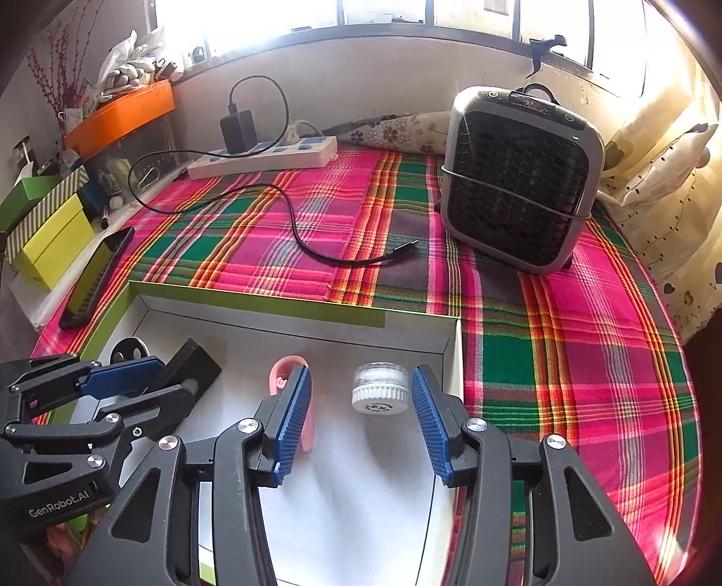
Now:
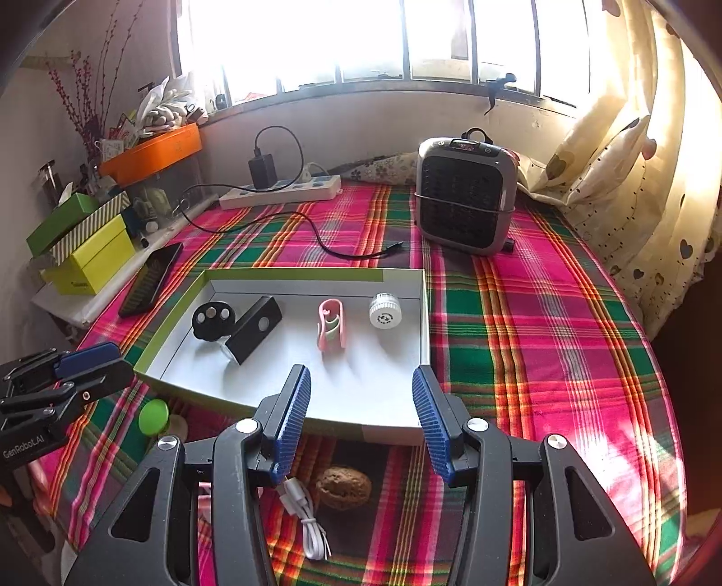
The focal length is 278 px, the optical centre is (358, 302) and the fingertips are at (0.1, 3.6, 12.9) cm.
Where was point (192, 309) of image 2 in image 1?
[114, 341]
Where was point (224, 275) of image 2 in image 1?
[155, 291]
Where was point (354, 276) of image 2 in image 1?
[337, 315]
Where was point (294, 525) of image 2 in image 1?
out of view
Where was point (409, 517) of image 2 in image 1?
out of view
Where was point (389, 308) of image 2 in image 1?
[385, 397]
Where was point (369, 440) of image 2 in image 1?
out of view
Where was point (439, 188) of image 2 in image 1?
[484, 163]
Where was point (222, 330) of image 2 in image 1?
[143, 381]
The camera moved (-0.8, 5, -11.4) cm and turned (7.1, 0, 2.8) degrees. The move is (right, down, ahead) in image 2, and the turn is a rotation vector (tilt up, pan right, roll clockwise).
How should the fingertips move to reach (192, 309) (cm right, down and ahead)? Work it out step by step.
Match in image 1: (114, 341)
Lens distortion: too large to triangulate
Depth by eye ≈ 26.2 cm
Right of the camera ≈ -18.0 cm
Down from the camera ≈ 0.8 cm
From the fingertips = (right, down, depth) − fingertips = (-18.0, 0.8, 26.2) − (0.1, 3.6, 12.9) = (-18.1, -2.8, 13.3) cm
Would the fingertips close on that exact spot? no
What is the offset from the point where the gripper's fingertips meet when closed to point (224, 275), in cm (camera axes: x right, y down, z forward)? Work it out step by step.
Match in image 1: (155, 291)
Lens distortion: too large to triangulate
Depth by eye ≈ 28.2 cm
Right of the camera ≈ -14.9 cm
Down from the camera ≈ -3.0 cm
From the fingertips = (right, down, depth) − fingertips = (-14.9, -3.0, 28.2) − (0.1, 3.6, 12.9) = (-15.0, -6.6, 15.3) cm
Would the fingertips close on that exact spot? no
